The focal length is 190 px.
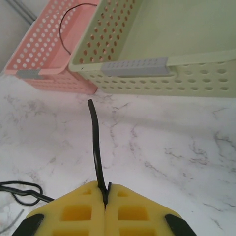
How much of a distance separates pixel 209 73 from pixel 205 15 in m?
0.153

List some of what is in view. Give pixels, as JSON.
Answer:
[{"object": "black cable", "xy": [95, 142]}]

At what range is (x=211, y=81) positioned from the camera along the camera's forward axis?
0.201 m

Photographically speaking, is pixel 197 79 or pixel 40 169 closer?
pixel 197 79

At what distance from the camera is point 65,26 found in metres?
0.486

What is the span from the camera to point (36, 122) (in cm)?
39.7

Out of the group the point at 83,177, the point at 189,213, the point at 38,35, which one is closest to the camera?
the point at 189,213

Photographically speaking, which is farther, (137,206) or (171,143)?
(171,143)

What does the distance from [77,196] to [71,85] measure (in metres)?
0.279

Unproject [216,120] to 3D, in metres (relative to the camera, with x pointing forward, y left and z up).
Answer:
(0.221, -0.108, -0.002)

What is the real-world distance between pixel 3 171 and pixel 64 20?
0.387 meters

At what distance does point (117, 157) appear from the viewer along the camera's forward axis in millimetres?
261

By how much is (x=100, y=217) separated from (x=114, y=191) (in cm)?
2.0

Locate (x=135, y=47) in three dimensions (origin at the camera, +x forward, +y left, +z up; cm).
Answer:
(33.8, -3.0, 12.2)

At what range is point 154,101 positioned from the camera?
0.895ft

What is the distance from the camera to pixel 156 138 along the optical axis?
246mm

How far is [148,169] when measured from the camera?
0.762 feet

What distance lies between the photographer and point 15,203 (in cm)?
31.7
